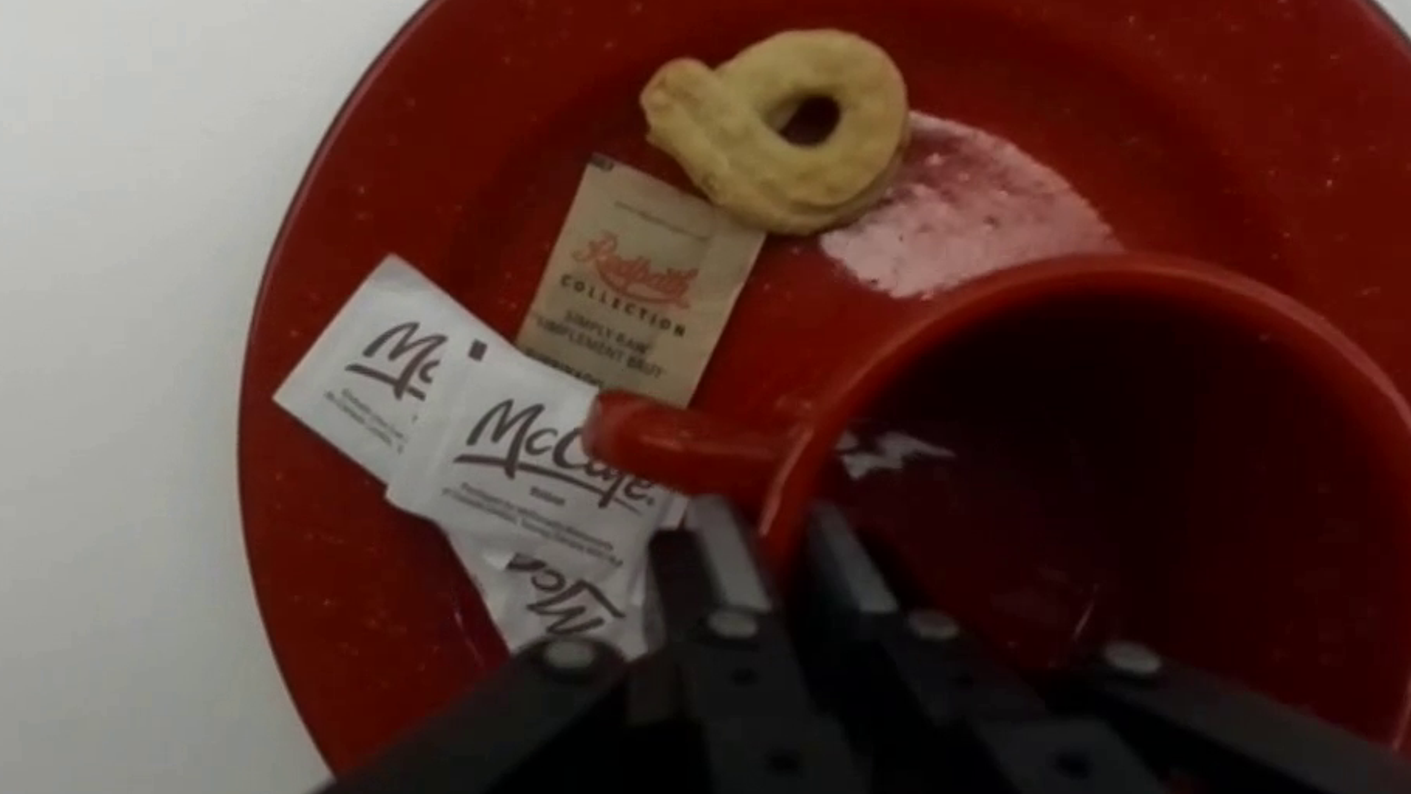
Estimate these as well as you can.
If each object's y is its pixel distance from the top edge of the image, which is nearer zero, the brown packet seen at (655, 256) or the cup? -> the brown packet
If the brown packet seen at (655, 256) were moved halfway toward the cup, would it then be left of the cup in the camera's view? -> yes
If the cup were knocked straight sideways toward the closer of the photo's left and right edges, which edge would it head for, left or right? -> right
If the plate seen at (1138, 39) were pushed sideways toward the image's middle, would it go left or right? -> left
